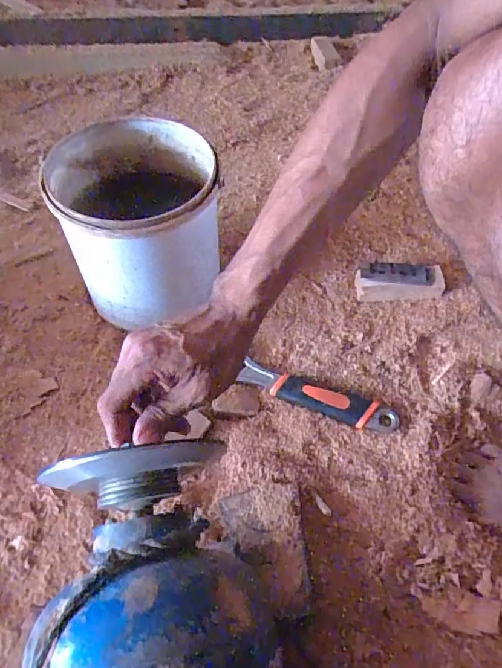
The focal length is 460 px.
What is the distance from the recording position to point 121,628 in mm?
222

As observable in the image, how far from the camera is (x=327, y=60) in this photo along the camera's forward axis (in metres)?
1.008

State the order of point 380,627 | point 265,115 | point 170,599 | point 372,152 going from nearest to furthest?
point 170,599
point 372,152
point 380,627
point 265,115

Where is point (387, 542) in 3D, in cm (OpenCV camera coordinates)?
(12.8, 19.6, 43.4)

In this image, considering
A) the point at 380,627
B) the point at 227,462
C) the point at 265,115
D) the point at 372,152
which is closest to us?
the point at 372,152

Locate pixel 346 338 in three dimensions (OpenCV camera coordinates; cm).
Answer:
(11.9, 0.6, 57.3)

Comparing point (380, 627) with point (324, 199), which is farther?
point (380, 627)

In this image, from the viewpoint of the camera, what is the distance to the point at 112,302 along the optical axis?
537 mm

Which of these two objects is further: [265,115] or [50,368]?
[265,115]

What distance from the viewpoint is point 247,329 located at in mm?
337

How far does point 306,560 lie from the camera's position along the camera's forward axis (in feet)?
1.355

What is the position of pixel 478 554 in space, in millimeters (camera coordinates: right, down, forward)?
(206, 200, 417)

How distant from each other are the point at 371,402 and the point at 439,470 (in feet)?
0.321

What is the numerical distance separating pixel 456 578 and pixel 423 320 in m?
0.302

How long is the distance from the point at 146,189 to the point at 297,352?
0.895ft

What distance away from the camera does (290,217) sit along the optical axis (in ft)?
1.094

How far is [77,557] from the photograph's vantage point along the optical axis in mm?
428

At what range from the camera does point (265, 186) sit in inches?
29.74

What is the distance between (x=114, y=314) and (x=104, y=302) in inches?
0.79

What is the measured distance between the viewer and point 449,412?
51.8cm

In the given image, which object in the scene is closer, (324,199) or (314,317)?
(324,199)

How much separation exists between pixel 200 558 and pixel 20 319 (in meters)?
0.430

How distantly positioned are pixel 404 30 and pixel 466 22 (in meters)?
0.059
